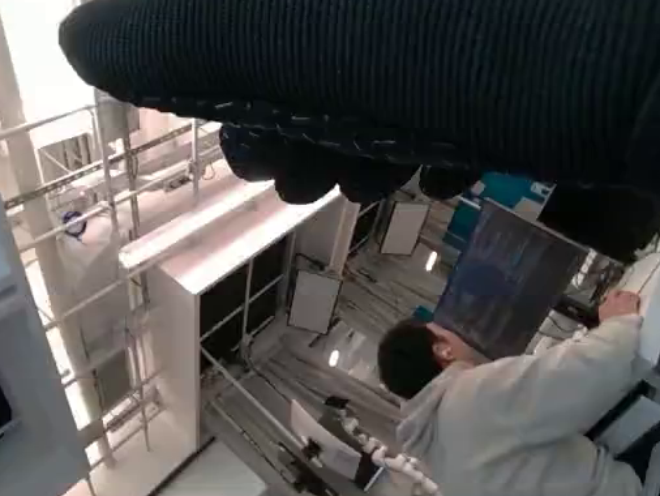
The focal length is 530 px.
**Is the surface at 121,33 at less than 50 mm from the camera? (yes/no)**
No.

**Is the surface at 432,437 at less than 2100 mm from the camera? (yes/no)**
Yes.

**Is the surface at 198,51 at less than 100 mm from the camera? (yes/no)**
Yes.

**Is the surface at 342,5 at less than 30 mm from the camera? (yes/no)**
No.

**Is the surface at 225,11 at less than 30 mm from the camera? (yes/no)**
No.

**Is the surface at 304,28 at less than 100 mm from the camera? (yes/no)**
Yes.

